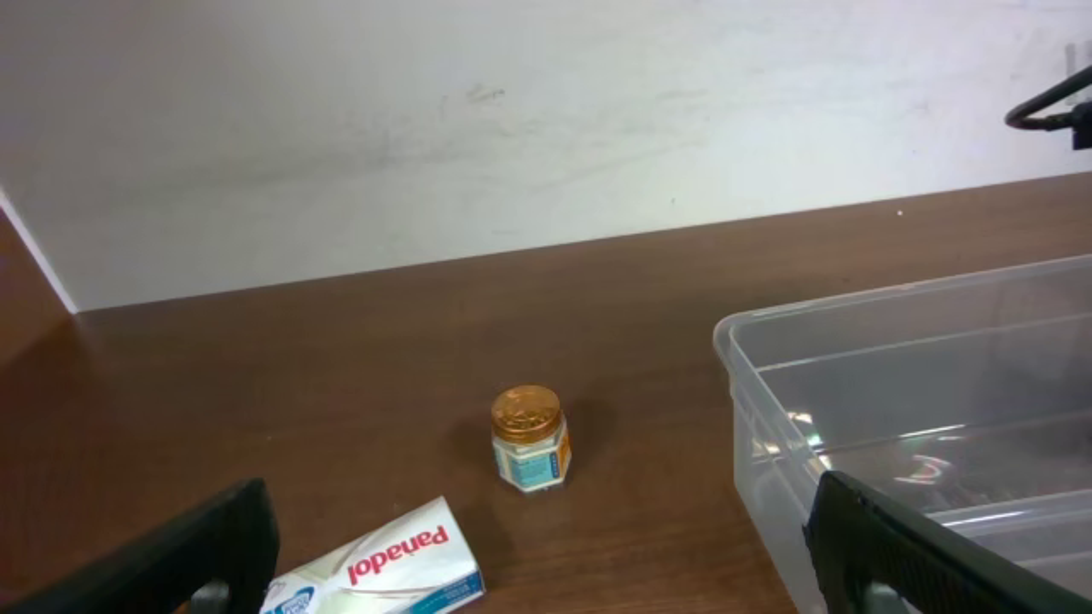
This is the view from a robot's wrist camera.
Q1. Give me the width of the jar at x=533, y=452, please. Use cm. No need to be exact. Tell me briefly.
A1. The real width of the jar at x=533, y=452 is roughly 4 centimeters.

